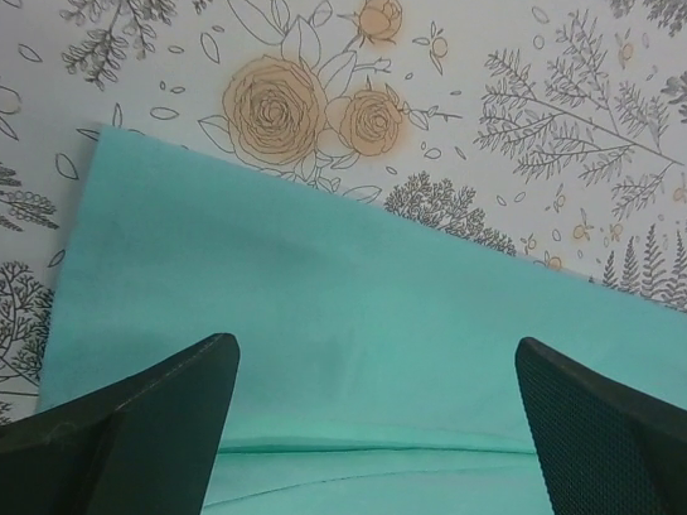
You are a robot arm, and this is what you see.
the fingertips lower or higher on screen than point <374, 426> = higher
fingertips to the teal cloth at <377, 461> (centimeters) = 14
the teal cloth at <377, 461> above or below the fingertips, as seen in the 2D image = below
